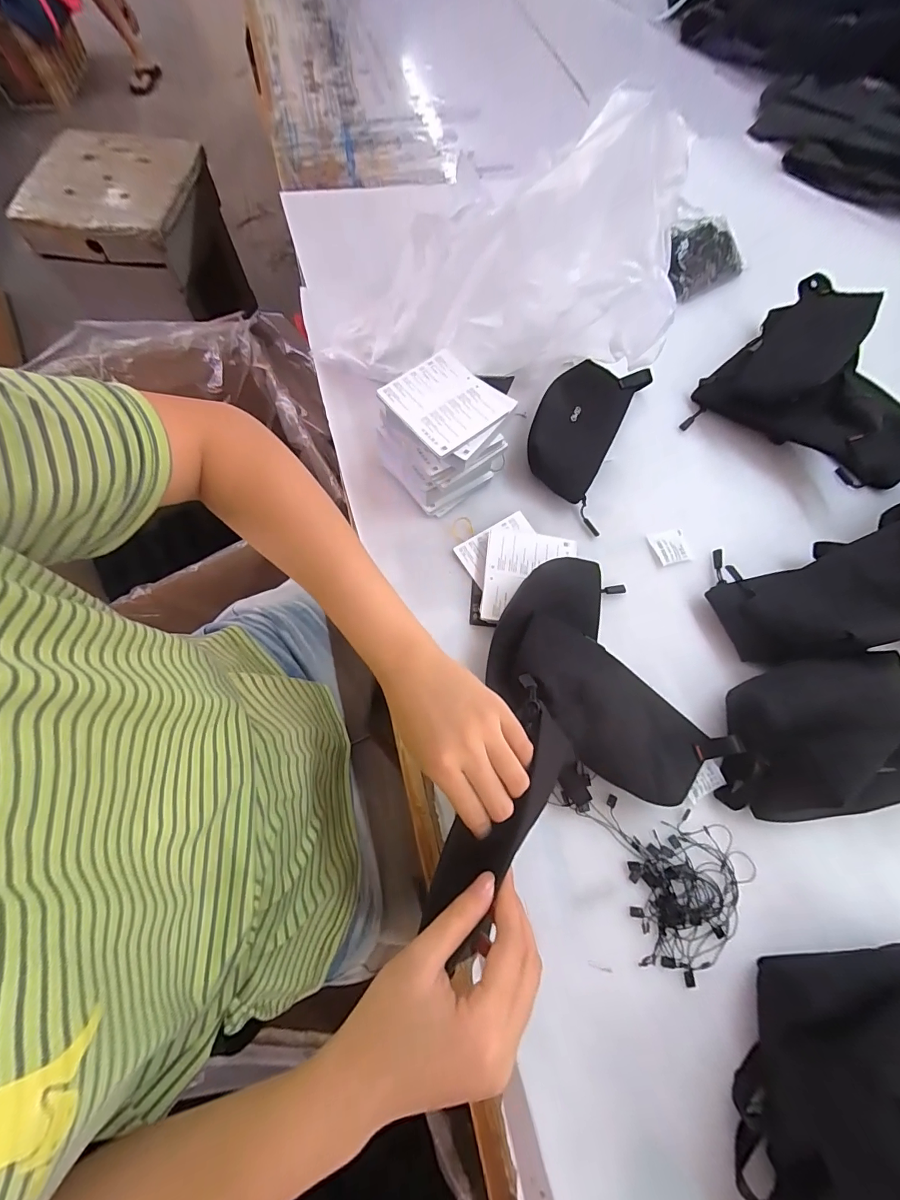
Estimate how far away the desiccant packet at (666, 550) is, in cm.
48.0
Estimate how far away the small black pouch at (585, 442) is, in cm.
52.0
